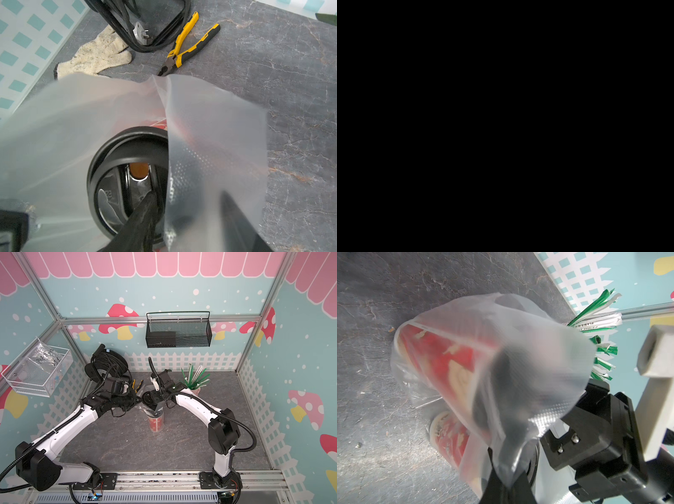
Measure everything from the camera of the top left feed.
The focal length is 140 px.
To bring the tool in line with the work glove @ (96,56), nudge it left.
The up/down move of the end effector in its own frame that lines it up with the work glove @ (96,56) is 6.7 centimetres up.
